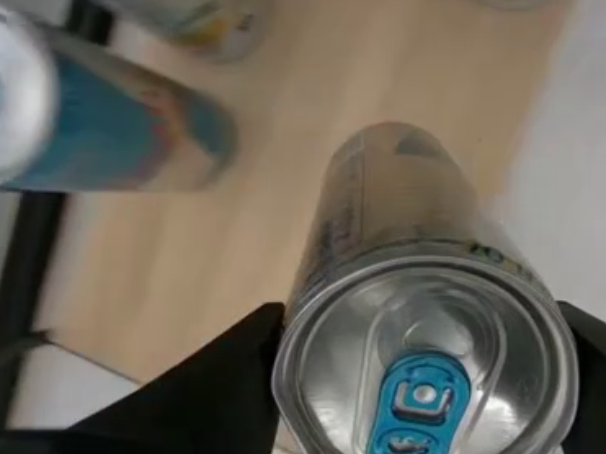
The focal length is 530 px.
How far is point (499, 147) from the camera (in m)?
0.252
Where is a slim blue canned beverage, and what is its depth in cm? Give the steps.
Pixel: (394, 244)
Opposite edges: (283, 421), (516, 252)
Size in pixels = √((516 − 283)² + (421 − 252)²) = 288 px
Physical size ≈ 4.7 cm
Depth = focal length × physical size ÷ size in pixels = 530 × 4.7 ÷ 288 = 8.6 cm
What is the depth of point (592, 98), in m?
0.284
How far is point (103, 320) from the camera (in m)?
0.287
